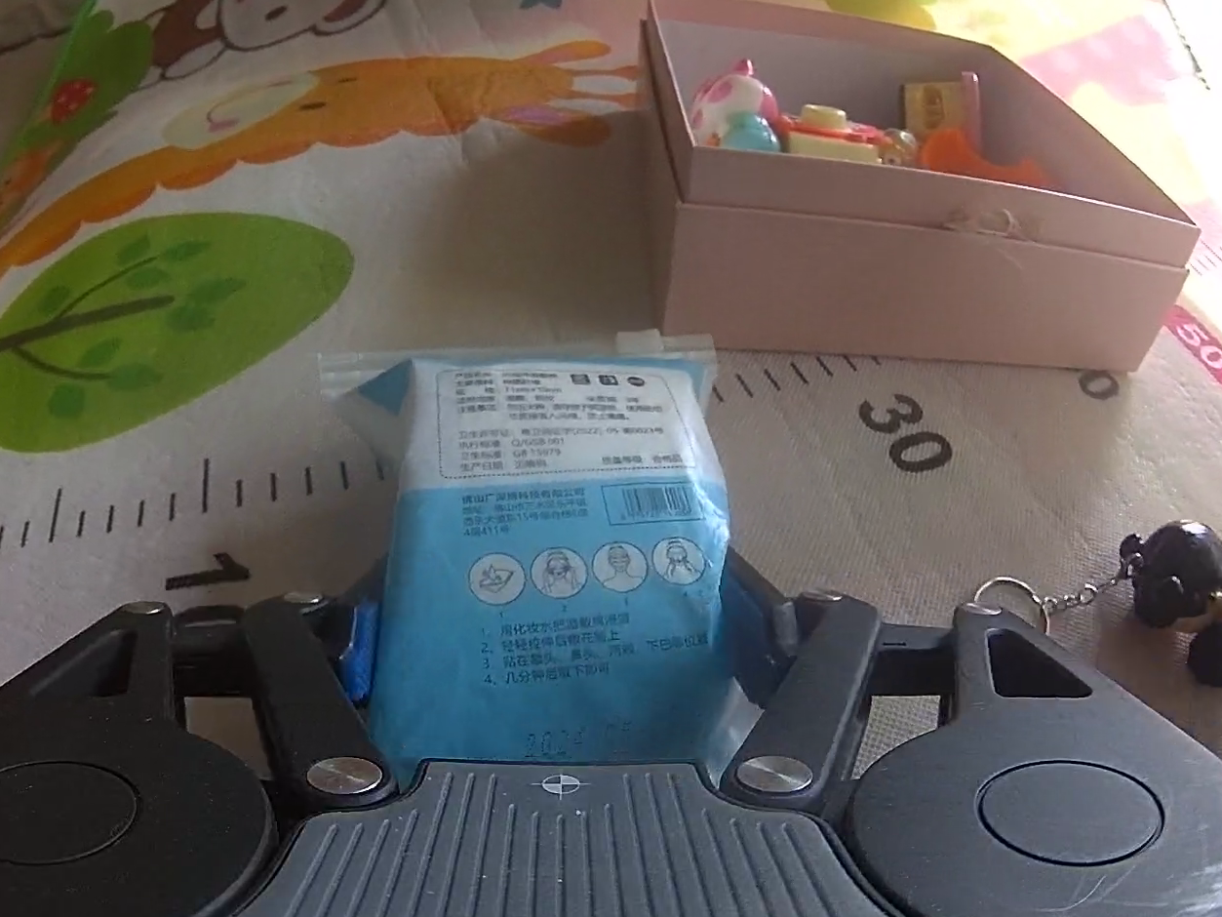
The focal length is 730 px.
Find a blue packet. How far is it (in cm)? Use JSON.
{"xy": [564, 510], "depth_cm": 12.0}
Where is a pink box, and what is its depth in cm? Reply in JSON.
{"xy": [775, 251], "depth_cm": 19.9}
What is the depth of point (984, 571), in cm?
16.7
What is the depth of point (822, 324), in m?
0.218
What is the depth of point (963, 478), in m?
0.191
